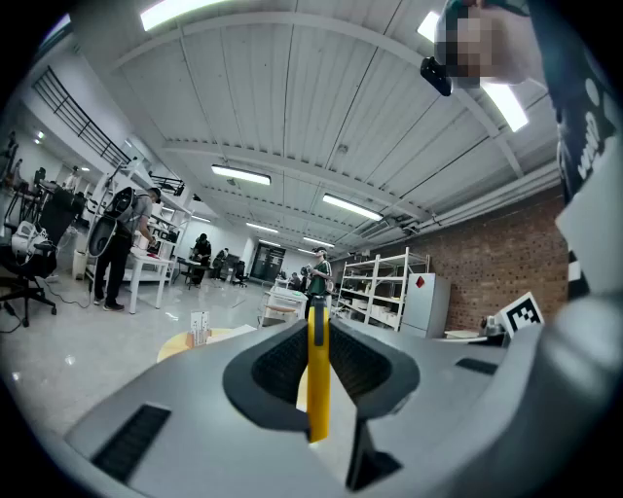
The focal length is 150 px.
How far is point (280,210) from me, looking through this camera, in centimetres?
411 cm
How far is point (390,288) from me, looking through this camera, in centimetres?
346 cm
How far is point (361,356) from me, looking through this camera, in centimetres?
6 cm
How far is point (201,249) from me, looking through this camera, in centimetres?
383 cm
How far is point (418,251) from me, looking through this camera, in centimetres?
297 cm
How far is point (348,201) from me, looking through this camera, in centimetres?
257 cm
